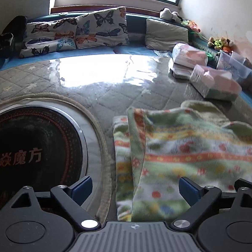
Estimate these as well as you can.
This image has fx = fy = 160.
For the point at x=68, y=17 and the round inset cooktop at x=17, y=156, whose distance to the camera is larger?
point at x=68, y=17
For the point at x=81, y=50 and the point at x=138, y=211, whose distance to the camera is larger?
point at x=81, y=50
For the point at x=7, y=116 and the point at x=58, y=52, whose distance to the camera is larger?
point at x=58, y=52
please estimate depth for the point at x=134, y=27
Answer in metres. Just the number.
1.67
